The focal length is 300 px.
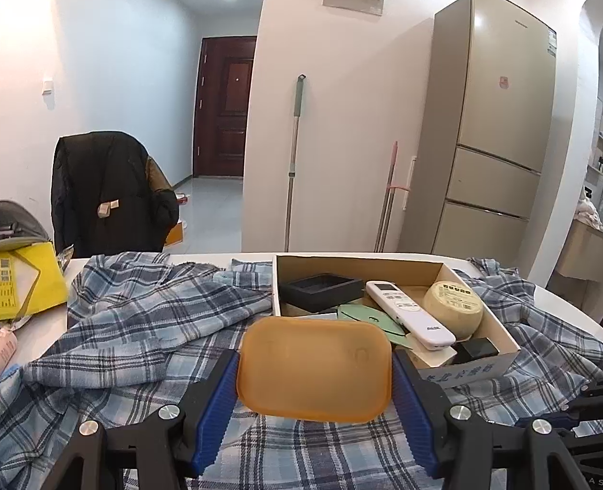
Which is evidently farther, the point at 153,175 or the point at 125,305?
the point at 153,175

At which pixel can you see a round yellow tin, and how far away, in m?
(453, 302), 0.280 m

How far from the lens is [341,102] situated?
1.444 metres

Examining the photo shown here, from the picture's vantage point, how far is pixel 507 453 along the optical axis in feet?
0.157

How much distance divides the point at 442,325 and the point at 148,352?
281 mm

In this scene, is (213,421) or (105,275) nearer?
(213,421)

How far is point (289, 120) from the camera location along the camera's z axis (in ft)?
4.857

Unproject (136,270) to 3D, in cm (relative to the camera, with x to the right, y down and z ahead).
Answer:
(-21.9, 2.9, 34.5)

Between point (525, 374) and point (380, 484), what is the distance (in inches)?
8.63

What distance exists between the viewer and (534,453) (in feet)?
0.131

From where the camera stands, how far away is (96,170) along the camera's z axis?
3.413 feet

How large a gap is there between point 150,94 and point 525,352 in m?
3.329

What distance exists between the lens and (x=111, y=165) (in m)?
1.074

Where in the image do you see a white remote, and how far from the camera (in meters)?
[407,310], 0.290 meters

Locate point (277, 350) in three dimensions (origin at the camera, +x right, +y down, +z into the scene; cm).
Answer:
(-0.9, 4.0, 10.6)

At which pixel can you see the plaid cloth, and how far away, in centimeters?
[138, 310], 27.4 centimeters

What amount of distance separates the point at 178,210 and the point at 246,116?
3020 mm

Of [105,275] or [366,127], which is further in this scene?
[366,127]

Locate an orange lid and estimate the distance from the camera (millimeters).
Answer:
[315, 370], 101 millimeters

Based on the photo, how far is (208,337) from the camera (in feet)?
0.897

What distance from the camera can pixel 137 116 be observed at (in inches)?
90.91
